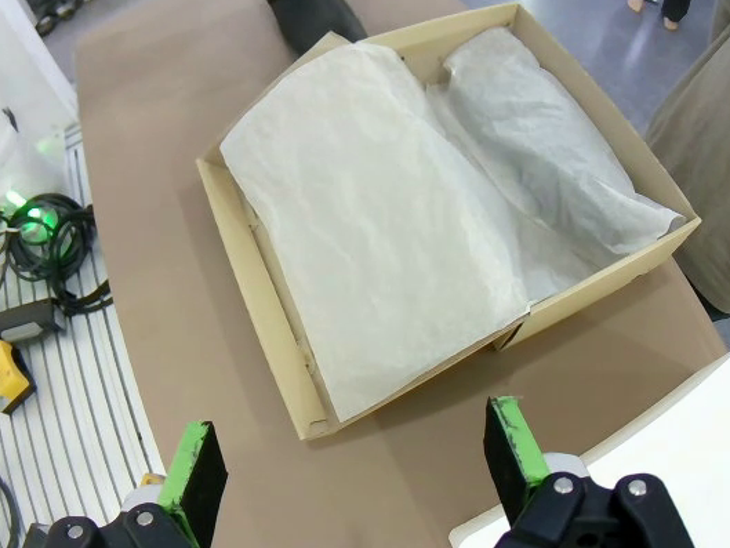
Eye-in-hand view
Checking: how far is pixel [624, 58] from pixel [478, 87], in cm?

~190.1 cm

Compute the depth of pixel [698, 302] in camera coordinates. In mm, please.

~483 mm

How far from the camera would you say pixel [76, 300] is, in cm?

~66.5 cm

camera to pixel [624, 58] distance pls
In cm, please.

~189.4 cm

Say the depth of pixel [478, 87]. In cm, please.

~50.3 cm

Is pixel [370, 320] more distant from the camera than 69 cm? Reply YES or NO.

NO

